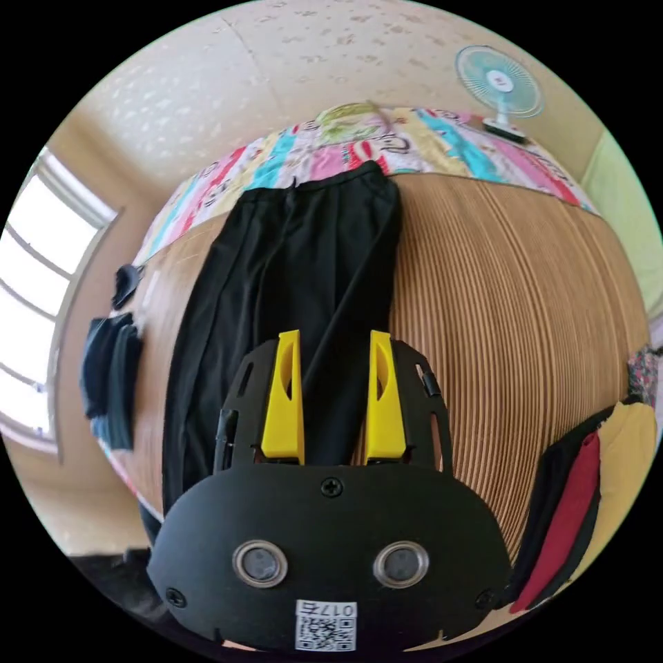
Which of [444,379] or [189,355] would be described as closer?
[444,379]

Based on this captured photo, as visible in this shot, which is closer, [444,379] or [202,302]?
[444,379]

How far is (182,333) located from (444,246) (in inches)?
18.17

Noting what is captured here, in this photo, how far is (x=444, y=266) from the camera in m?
0.22

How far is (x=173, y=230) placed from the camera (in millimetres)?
555

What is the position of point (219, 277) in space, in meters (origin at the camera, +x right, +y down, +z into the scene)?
(-0.209, -0.115, 0.319)

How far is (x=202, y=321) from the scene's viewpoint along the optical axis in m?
0.30

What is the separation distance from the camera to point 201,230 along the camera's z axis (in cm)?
43.9

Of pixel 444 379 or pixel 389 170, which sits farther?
pixel 389 170

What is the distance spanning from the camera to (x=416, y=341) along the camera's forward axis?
202 mm

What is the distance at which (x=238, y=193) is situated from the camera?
1.494ft

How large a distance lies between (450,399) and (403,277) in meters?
0.15

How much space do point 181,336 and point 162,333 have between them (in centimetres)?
10.2

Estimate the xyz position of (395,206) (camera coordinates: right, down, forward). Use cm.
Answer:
(10.6, -21.4, 26.0)

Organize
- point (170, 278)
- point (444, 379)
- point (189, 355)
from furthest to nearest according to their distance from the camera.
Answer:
point (170, 278) > point (189, 355) > point (444, 379)

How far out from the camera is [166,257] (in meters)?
0.47

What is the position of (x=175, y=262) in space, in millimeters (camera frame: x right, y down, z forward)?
(-449, -223, 429)

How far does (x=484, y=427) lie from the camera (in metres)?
0.15

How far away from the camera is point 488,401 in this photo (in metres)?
0.16

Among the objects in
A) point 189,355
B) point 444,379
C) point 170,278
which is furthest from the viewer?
point 170,278

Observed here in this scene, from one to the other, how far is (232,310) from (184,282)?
0.22m

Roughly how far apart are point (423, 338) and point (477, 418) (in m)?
0.11

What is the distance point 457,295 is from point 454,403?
128mm
